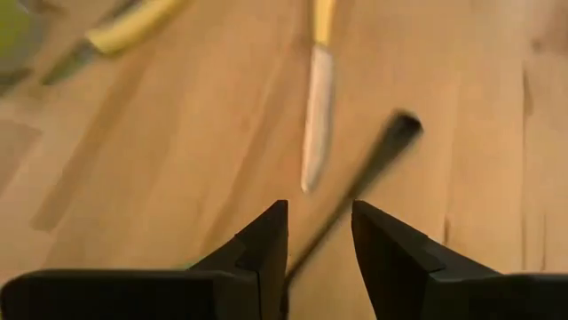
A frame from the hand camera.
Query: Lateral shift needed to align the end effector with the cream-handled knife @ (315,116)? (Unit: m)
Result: 0.01 right
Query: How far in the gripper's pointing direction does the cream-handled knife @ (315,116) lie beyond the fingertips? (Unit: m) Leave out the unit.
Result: 0.11
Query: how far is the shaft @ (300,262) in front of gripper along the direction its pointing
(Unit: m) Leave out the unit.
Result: 0.04
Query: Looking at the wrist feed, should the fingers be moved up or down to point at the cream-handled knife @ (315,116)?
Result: up
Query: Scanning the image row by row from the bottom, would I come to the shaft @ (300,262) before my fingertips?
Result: yes
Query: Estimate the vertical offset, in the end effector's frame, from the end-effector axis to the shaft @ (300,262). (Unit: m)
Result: 0.06 down
